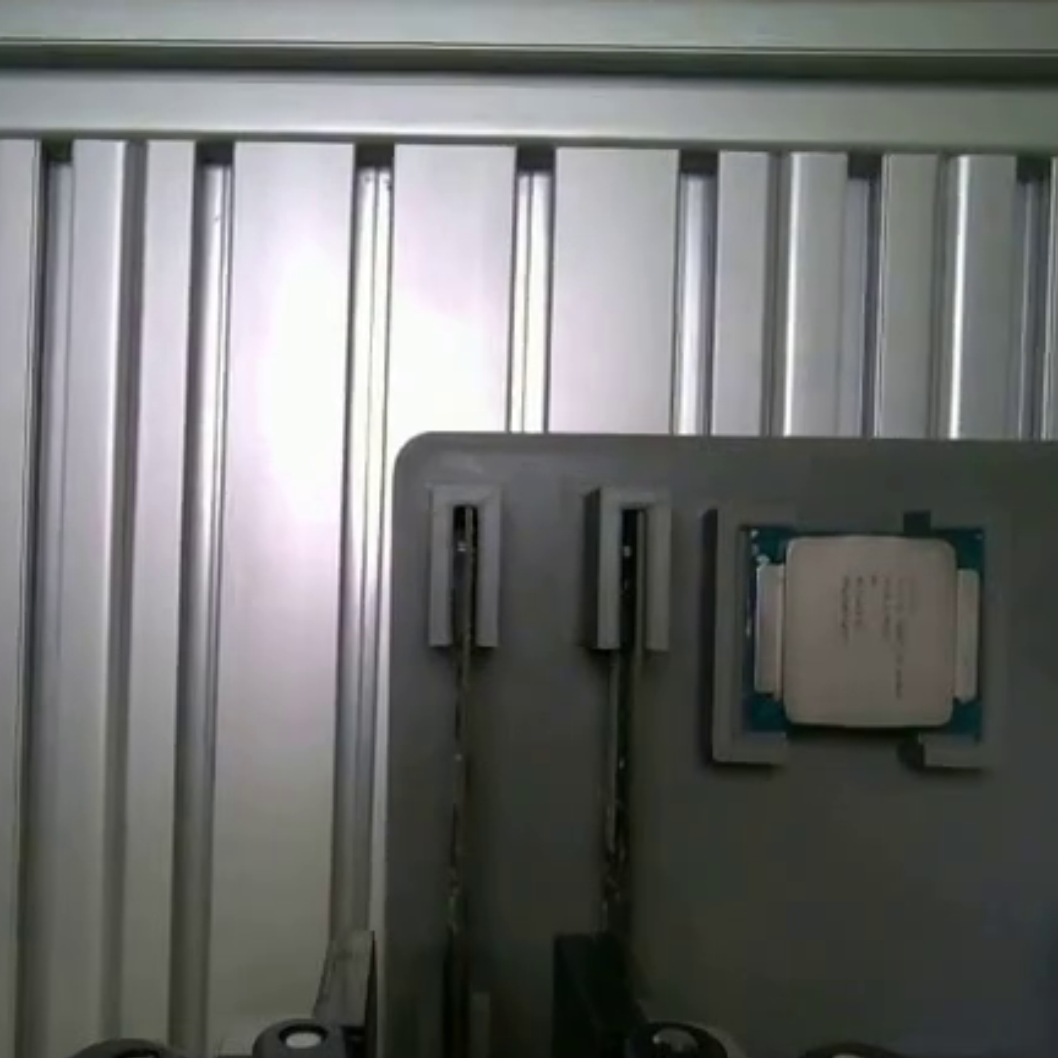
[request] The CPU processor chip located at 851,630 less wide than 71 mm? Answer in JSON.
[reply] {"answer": true}
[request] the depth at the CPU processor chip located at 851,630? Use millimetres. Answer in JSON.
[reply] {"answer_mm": 212}
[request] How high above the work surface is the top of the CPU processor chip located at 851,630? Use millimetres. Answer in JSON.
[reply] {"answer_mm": 22}
